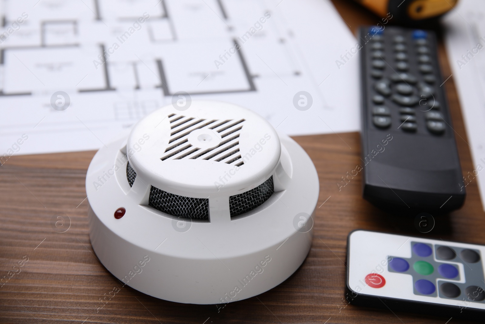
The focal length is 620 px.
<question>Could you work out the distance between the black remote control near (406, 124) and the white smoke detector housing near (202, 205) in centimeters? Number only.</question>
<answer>15.2</answer>
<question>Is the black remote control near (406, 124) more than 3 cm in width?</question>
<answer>Yes.</answer>
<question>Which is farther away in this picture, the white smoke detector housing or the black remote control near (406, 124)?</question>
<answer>black remote control</answer>
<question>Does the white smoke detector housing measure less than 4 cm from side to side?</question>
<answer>No.</answer>
